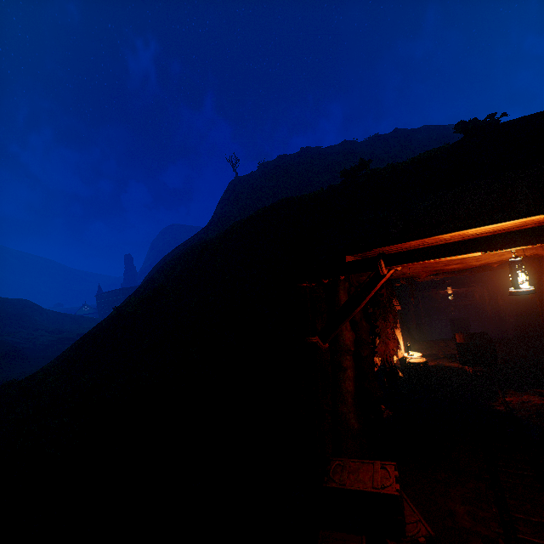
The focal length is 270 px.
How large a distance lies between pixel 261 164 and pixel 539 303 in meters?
35.8

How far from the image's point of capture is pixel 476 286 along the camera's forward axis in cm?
1817

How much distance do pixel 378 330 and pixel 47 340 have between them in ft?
177

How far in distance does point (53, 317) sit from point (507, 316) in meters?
76.9

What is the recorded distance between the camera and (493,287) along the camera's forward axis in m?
15.9

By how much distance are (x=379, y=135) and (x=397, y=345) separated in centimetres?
3693

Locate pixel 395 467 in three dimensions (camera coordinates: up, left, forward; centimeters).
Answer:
(-309, -195, 429)

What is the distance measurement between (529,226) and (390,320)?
13.8 ft

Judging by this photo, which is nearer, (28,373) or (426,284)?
(426,284)

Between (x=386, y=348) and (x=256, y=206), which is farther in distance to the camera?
(x=256, y=206)

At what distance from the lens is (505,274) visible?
44.5 feet

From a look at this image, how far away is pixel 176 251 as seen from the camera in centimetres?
3194

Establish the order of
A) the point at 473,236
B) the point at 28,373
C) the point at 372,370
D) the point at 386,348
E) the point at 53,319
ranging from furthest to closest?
the point at 53,319, the point at 28,373, the point at 386,348, the point at 372,370, the point at 473,236

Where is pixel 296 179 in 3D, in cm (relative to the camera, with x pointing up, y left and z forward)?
(1130, -297, 3331)

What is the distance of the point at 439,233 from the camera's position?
11.8 feet

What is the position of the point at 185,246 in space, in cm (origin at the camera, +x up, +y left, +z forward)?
(294, 980, 3089)

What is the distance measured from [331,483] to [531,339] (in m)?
11.8

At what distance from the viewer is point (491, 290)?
15.9 m

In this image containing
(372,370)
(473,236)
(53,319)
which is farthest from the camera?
(53,319)

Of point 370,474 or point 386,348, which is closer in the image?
point 370,474

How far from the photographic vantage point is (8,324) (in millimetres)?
45688

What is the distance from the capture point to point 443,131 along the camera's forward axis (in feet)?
121

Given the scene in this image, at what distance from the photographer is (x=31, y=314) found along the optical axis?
51625 millimetres
